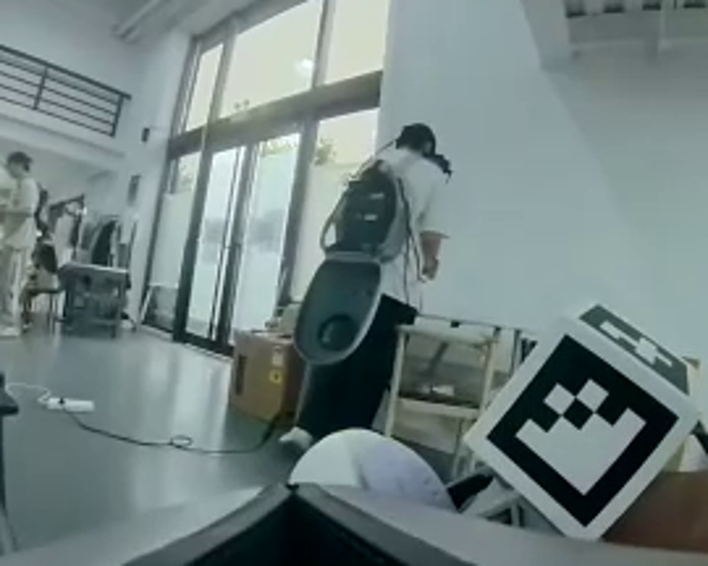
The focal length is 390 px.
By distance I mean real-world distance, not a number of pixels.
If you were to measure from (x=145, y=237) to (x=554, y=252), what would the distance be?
466.3 centimetres

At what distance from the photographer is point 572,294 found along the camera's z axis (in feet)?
6.90

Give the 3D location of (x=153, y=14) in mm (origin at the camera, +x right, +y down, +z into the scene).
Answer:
(-2730, -3953, 4625)

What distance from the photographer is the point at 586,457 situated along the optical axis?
0.13 meters

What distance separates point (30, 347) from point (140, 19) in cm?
499.8

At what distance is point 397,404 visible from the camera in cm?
152.5

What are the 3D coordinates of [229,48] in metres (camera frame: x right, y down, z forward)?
(-1.516, -3.080, 4.552)

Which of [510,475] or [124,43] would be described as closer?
[510,475]

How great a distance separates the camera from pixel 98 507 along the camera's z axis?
3.132ft

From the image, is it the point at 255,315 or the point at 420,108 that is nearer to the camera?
the point at 420,108

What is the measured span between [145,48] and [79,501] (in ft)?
21.92

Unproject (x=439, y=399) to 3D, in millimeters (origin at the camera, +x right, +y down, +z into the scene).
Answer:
(344, 457, 1538)

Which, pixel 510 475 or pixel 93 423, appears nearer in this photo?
pixel 510 475

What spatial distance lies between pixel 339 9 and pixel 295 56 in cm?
67.9

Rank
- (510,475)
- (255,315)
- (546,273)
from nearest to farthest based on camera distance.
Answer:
(510,475) → (546,273) → (255,315)

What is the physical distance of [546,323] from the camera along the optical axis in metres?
2.16

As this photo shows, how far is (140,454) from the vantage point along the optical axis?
1371 mm

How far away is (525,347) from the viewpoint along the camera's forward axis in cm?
214.6

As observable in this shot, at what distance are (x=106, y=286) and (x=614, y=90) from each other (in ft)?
15.96

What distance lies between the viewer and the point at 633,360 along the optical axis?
13.4 cm

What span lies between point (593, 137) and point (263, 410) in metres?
2.44

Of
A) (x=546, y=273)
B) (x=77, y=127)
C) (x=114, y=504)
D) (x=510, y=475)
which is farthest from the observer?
(x=77, y=127)

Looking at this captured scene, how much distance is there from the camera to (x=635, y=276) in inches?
76.33
